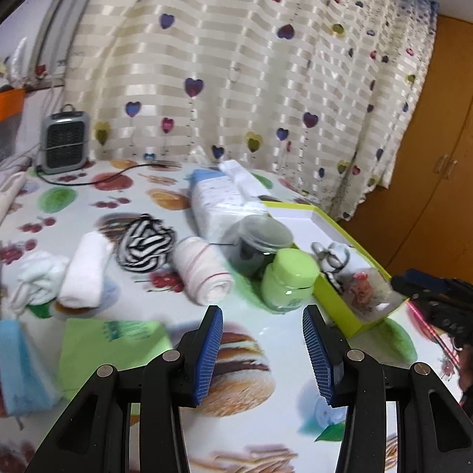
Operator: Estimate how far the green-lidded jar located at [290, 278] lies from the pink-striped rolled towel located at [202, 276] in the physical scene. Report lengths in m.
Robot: 0.088 metres
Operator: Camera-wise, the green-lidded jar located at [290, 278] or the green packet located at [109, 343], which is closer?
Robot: the green packet
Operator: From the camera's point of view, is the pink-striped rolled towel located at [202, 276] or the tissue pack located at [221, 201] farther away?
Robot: the tissue pack
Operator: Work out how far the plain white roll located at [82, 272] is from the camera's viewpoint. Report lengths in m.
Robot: 0.179 metres
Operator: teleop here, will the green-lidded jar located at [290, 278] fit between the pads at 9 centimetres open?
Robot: yes
